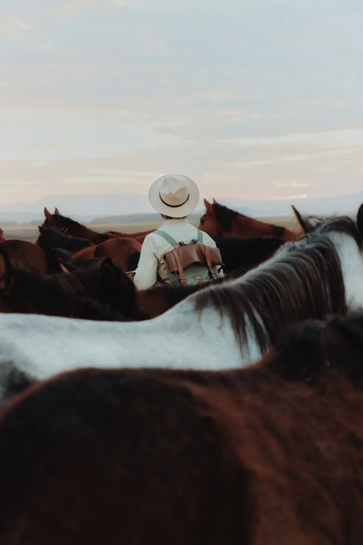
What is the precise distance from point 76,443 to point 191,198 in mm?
4161

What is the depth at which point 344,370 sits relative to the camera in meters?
1.54

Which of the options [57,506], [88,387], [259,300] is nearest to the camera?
[57,506]

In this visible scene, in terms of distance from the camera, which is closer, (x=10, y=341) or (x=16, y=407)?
(x=16, y=407)

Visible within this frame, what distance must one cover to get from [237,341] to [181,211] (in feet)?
9.28

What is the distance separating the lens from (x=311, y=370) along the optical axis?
1489 mm

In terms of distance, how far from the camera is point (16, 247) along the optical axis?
21.4 ft

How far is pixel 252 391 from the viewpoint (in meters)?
1.36

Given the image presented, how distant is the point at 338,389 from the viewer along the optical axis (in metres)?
1.47

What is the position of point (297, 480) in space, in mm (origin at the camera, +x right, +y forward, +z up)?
(271, 1174, -486)

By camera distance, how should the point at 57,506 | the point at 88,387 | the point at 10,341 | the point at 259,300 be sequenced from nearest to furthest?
the point at 57,506, the point at 88,387, the point at 10,341, the point at 259,300

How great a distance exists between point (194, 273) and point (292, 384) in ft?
9.60

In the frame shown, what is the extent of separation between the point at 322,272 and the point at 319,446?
5.07 ft

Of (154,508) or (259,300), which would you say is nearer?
(154,508)

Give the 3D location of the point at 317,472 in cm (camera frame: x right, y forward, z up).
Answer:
(33, 122, -48)

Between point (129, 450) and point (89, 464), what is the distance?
0.09m

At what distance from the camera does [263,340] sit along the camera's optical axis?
2266mm

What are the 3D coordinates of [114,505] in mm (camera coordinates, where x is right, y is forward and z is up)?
(-138, 1034, -479)

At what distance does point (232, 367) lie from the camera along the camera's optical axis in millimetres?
2115

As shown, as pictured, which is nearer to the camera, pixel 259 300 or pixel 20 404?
pixel 20 404

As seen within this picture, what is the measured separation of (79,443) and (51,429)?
0.07 meters

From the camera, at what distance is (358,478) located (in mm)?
1272

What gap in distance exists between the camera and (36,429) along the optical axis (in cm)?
109
